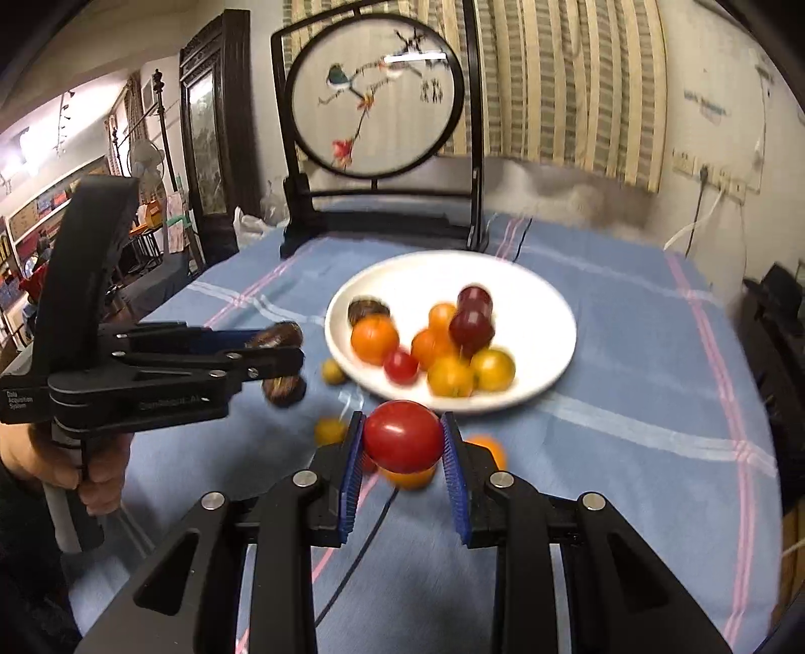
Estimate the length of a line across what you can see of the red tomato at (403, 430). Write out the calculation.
Actual span ≈ 2.7 cm
Opposite edges: (403, 400), (403, 473)
Span in the image = 473 − 400 = 73 px
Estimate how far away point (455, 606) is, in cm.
13.3
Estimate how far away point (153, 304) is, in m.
1.407
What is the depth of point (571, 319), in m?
0.283
